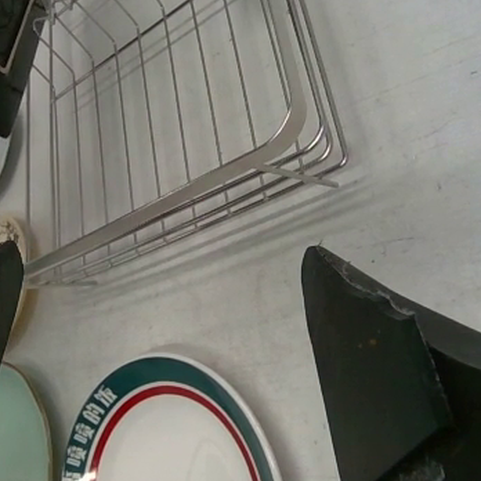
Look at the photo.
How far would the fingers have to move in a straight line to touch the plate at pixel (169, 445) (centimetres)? about 27.5cm
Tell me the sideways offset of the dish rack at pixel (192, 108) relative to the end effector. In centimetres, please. right 1.3cm
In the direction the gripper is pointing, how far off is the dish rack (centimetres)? about 26.1cm
